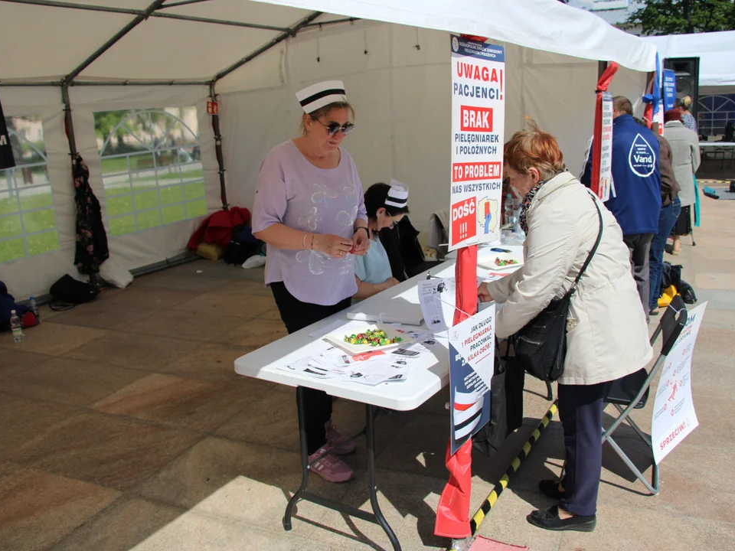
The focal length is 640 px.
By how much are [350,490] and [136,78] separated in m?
6.02

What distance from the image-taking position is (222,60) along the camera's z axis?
799cm

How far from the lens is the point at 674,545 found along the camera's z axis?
2489mm

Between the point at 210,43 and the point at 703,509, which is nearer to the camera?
the point at 703,509

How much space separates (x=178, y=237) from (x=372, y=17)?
7.09m

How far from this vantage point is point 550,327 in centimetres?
238

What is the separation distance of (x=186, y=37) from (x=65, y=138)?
1683 millimetres

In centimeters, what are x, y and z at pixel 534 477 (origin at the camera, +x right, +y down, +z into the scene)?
(80, 97, 303)

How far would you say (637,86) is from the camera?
6944 mm

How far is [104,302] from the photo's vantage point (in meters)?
6.70

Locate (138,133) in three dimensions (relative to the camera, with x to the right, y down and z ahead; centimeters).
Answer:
(-277, -172, 772)

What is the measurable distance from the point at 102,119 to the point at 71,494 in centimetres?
522

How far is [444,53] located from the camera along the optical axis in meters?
7.18

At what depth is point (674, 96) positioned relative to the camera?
8.49 m

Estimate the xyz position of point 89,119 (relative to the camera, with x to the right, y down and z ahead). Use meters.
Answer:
(-3.06, -1.73, 7.04)

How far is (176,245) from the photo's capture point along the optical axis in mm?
8409

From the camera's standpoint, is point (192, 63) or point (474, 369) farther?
point (192, 63)

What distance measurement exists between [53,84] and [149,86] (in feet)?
4.21

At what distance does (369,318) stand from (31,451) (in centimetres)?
210

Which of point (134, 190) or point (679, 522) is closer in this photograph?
point (679, 522)

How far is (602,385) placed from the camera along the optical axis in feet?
8.08

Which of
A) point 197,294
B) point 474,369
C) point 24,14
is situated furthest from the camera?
point 197,294

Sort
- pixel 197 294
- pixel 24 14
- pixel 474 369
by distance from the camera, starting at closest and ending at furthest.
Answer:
pixel 474 369 → pixel 24 14 → pixel 197 294
